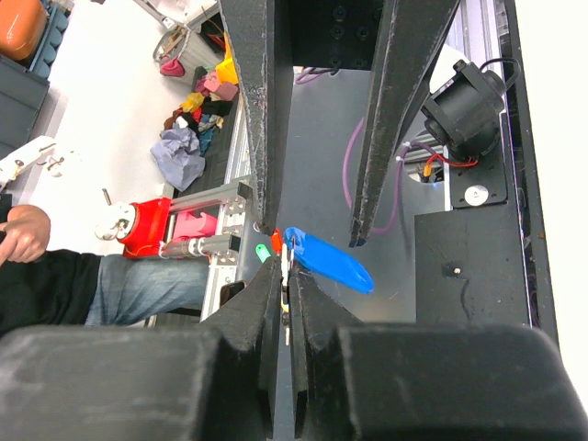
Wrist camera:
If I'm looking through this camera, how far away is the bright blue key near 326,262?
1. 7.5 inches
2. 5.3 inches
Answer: 2.
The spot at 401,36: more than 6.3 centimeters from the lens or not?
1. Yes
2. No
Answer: 1.
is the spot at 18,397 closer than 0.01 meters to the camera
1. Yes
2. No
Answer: 2.
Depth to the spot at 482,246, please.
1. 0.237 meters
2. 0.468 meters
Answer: 2.
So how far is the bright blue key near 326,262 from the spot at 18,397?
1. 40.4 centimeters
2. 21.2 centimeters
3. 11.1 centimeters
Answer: 3.
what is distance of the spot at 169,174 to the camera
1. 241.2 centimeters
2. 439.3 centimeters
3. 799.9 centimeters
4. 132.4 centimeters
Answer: 1.
